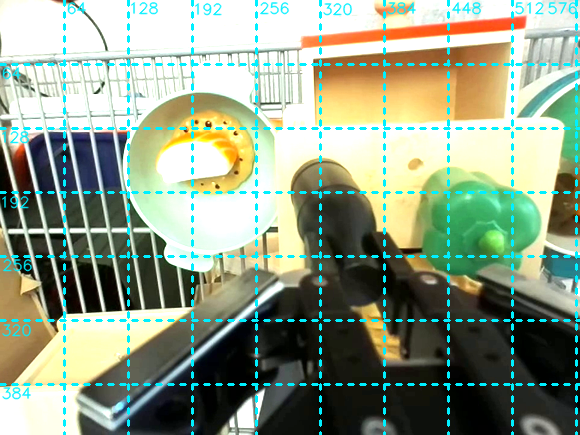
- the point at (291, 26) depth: 98.6 centimeters.
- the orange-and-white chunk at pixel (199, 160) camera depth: 31.1 centimeters.
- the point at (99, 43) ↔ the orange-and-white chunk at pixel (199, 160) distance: 88.2 centimeters.
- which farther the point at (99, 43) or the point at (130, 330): The point at (99, 43).
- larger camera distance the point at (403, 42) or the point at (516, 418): The point at (403, 42).
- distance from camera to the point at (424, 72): 31.7 centimeters.
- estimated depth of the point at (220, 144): 31.1 centimeters.
